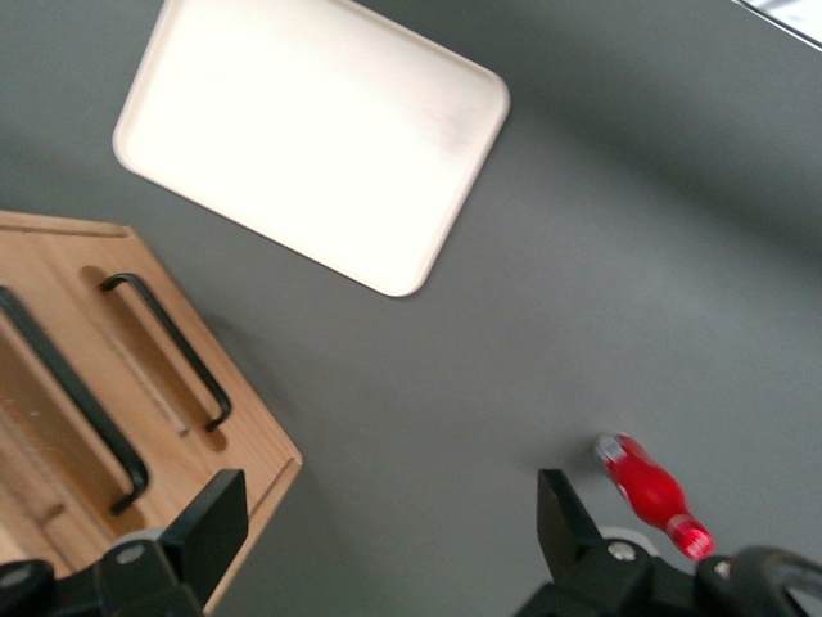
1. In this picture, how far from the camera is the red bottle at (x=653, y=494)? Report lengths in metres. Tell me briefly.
About 0.461 meters from the camera.
